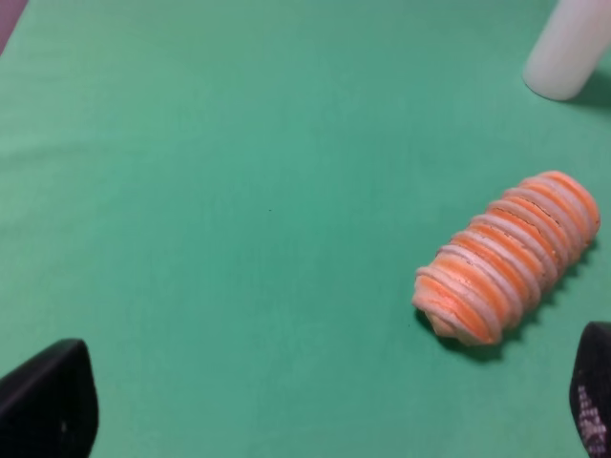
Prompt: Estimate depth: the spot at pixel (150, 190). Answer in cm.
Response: 40.0 centimetres

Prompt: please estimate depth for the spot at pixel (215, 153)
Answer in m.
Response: 0.421 metres

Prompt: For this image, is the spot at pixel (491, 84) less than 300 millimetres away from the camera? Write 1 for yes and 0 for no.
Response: 0

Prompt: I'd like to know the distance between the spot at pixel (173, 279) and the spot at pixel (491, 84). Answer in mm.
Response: 298 millimetres

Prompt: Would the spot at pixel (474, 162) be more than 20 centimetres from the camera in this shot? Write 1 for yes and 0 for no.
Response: 1

